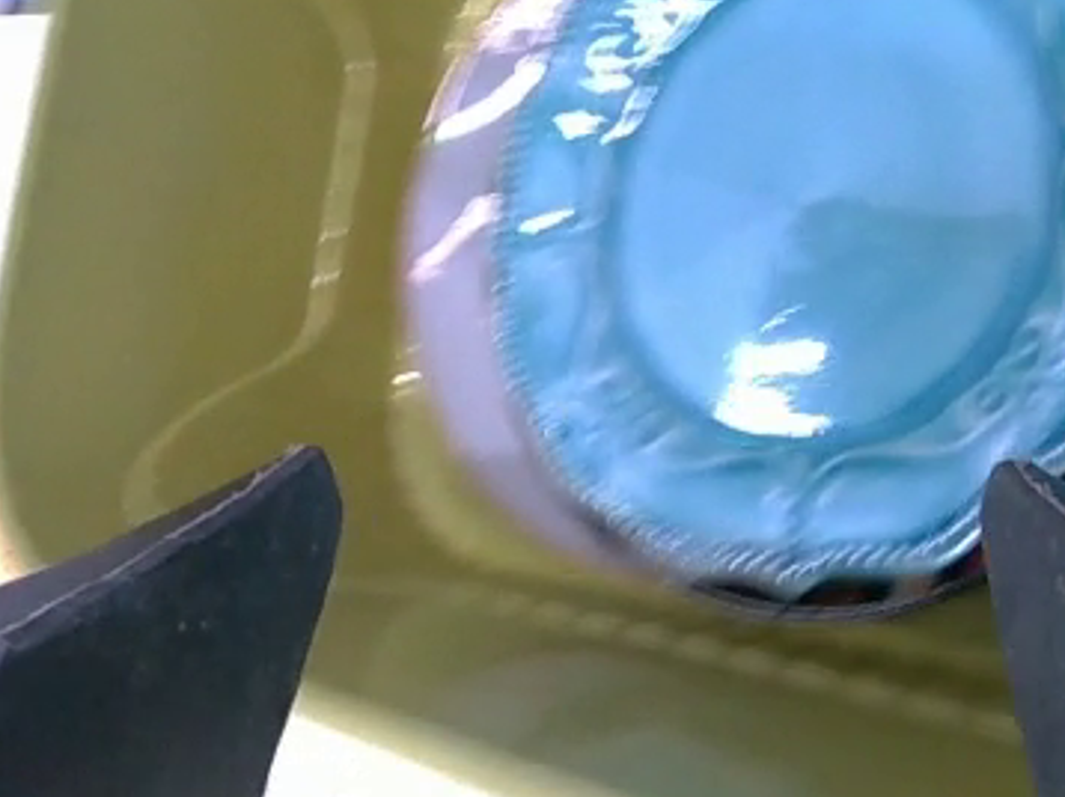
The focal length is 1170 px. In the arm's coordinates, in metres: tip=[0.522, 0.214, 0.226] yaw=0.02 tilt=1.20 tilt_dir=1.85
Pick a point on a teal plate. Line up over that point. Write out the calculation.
Teal plate: at (846, 239)
Going straight down, the gripper lands at: (1001, 547)
Error right in the image ≈ -0.035 m
Error up in the image ≈ 0.078 m
Image right, in the arm's axes = (cos(yaw), sin(yaw)) = (cos(0.02), sin(0.02)) = (1.000, 0.020)
Image up, in the arm's axes = (-sin(yaw), cos(yaw)) = (-0.020, 1.000)
Move = error right * image right + error up * image up = -0.035 * (1.000, 0.020) + 0.078 * (-0.020, 1.000) = (-0.037, 0.077) m
Goal = tip + move = (0.522, 0.214) + (-0.037, 0.077) = (0.485, 0.291) m
Length of the move = sqrt((-0.037)^2 + 0.077^2) = 0.085 m
Already lined up (within 0.02 m)? 0.085 >= 0.02, so no
